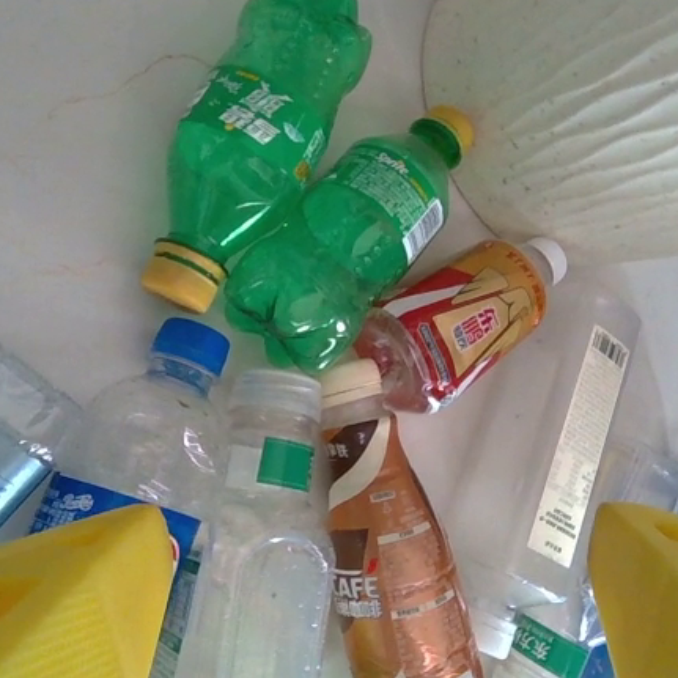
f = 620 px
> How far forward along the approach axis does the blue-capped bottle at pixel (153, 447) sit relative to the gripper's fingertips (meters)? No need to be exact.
0.11 meters forward.
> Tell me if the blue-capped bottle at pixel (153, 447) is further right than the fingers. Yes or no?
no
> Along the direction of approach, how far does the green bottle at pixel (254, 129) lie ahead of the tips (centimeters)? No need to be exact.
18 centimeters forward.
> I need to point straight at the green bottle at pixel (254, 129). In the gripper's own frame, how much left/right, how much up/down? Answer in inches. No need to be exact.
To line the gripper up with the green bottle at pixel (254, 129) in its own frame, it should move 2 inches to the left and 1 inch up.
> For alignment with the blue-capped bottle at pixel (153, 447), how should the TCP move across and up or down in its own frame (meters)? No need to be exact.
The gripper should go 0.08 meters to the left and 0.07 meters down.
